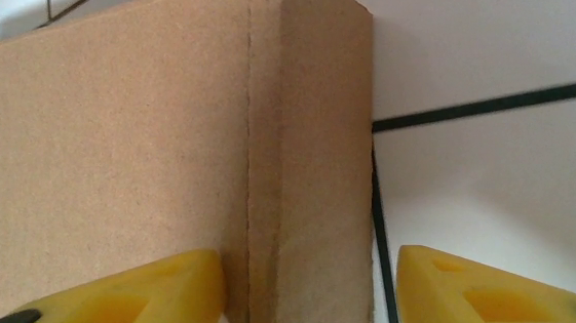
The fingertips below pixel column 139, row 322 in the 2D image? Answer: no
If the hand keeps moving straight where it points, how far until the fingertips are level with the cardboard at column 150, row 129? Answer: 2.7cm
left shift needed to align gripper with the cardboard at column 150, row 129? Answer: yes
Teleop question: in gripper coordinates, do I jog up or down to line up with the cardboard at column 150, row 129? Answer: up
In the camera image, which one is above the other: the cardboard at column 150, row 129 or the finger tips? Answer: the cardboard at column 150, row 129
